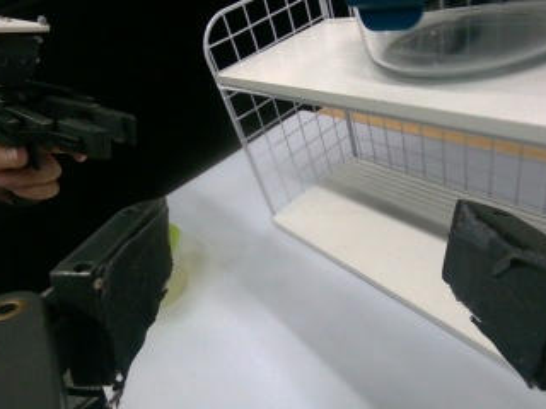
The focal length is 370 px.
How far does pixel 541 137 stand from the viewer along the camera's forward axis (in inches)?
6.06

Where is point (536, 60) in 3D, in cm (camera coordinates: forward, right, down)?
(19.6, 13.9, -7.6)

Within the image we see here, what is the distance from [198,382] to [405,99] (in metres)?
0.29

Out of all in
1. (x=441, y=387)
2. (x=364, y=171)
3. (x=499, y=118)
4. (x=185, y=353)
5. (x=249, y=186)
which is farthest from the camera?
(x=249, y=186)

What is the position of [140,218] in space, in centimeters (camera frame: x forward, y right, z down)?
(8.4, -3.0, 0.3)

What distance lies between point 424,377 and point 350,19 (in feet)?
1.10

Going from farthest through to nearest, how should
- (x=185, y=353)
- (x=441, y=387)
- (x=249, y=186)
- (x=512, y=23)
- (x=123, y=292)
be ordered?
(x=249, y=186) > (x=185, y=353) > (x=441, y=387) > (x=512, y=23) > (x=123, y=292)

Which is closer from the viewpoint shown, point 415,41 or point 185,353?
point 415,41

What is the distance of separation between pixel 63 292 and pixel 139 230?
2.0 centimetres

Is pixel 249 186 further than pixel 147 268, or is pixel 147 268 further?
pixel 249 186

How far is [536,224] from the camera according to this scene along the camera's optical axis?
33.5 centimetres

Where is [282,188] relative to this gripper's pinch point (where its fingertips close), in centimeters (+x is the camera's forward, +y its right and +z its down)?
(41.7, 0.5, -3.2)

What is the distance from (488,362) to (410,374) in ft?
0.18

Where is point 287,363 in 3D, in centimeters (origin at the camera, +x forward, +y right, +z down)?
(31.9, 1.2, 13.8)

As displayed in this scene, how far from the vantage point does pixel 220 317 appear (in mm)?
381

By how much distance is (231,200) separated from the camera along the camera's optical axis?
548mm

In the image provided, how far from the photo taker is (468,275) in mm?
89

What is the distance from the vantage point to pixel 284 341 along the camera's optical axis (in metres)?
0.34

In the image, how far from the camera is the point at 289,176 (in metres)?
0.55

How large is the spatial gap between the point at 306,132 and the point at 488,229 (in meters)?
0.58

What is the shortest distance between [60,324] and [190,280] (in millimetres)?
387

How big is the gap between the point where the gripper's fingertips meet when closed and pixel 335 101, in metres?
0.15

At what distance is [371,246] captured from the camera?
37.7cm

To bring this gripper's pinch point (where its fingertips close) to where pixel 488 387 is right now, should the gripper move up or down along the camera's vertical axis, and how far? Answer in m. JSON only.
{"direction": "down", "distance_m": 0.120}

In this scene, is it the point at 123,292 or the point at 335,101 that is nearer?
the point at 123,292

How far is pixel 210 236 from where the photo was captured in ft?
1.62

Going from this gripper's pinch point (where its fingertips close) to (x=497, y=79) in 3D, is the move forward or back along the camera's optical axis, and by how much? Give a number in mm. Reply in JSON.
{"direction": "forward", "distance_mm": 79}
